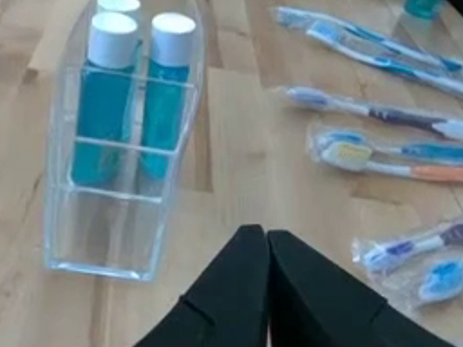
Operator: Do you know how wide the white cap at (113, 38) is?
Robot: ~2.3 centimeters
